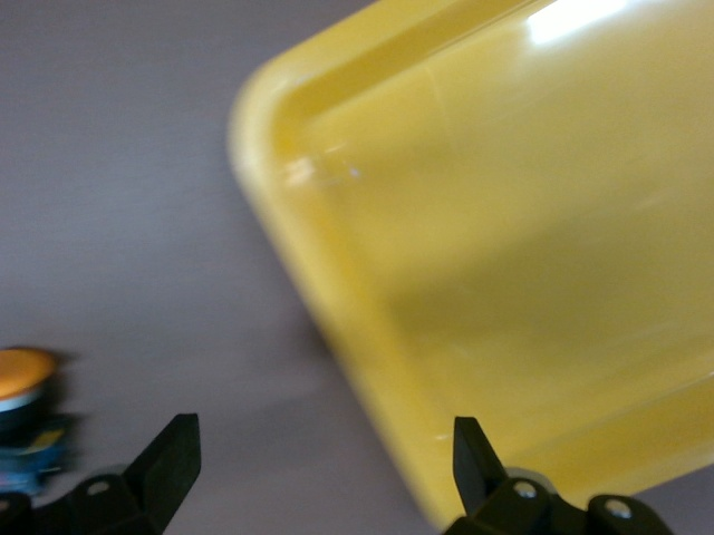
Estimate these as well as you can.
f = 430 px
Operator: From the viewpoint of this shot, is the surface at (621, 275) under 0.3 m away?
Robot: Yes.
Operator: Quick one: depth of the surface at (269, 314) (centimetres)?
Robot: Roughly 22.8 cm.
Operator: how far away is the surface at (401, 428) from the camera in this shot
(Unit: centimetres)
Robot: Roughly 21.1 cm.
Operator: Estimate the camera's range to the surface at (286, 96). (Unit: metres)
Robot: Roughly 0.174 m.
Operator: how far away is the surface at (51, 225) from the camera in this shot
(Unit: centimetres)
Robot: Roughly 21.6 cm.
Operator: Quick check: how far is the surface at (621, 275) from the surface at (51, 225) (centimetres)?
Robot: Roughly 29.3 cm.
